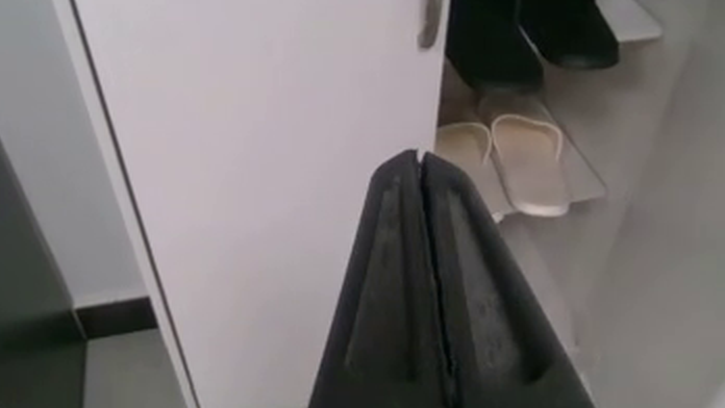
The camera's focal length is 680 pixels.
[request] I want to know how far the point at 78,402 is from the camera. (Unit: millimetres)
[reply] roughly 1023 mm
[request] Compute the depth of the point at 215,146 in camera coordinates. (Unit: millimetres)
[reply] roughly 587 mm
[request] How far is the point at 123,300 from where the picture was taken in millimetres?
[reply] roughly 1098 mm
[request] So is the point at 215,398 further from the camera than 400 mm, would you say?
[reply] yes
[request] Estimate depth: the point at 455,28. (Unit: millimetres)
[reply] roughly 663 mm
